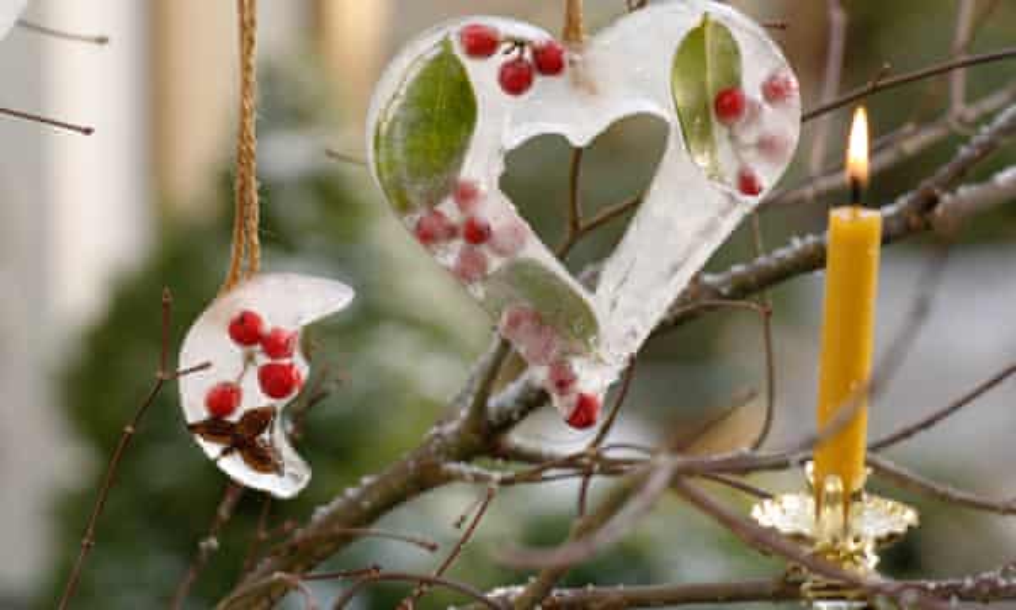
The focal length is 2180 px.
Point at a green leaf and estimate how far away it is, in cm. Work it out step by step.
Position in the image: (425, 131)
Edge pixels: (403, 214), (449, 39)
Span in pixels = sqrt((449 - 403)**2 + (214 - 39)**2) = 181 px
Real span ~ 4.7 cm
Depth = focal length * real span / span in pixels = 2180 * 4.7 / 181 = 56.6 cm
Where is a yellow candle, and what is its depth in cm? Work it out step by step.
Position in the image: (849, 326)
Edge pixels: (845, 495), (862, 109)
Span in pixels = sqrt((862 - 845)**2 + (495 - 109)**2) = 386 px
Real span ~ 9.0 cm
Depth = focal length * real span / span in pixels = 2180 * 9.0 / 386 = 50.8 cm
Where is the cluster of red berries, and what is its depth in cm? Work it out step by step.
Position in the image: (749, 112)
Edge pixels: (745, 194), (771, 75)
Span in pixels = sqrt((771 - 745)**2 + (194 - 75)**2) = 122 px
Real span ~ 3.1 cm
Depth = focal length * real span / span in pixels = 2180 * 3.1 / 122 = 55.4 cm
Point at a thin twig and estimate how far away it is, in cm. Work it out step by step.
Position in the image: (607, 429)
Edge pixels: (579, 514), (635, 358)
Span in pixels = sqrt((635 - 579)**2 + (514 - 358)**2) = 166 px
Real span ~ 4.6 cm
Depth = focal length * real span / span in pixels = 2180 * 4.6 / 166 = 60.4 cm
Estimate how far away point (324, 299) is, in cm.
58.6
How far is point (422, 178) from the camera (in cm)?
56.6
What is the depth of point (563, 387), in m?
0.582
